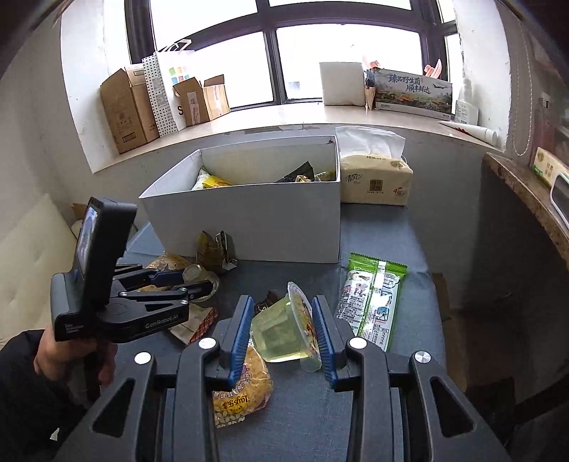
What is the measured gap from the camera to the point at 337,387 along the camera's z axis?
0.206 feet

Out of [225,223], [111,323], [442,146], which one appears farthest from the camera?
[442,146]

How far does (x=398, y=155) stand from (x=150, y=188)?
1.417 ft

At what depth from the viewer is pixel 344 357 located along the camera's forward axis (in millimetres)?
69

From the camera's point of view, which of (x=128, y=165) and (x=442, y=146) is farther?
(x=128, y=165)

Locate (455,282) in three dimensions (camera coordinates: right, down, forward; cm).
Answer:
(65.5, 13.7, 61.9)

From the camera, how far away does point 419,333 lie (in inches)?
7.61

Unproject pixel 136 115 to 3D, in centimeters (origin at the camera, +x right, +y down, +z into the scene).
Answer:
(-59.7, -54.1, 63.9)

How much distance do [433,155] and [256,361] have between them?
0.54m

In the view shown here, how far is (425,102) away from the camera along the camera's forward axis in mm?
507

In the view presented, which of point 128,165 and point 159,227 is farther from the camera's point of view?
point 128,165

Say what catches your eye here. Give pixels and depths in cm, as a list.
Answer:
- white cardboard box (249,220): 26.6 cm

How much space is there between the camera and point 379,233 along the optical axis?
0.32 m

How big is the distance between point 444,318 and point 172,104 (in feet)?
4.24

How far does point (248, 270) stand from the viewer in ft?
0.99

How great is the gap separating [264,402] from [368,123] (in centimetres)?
52.6

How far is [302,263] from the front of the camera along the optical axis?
30.0 cm

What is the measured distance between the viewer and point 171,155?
1.797 feet
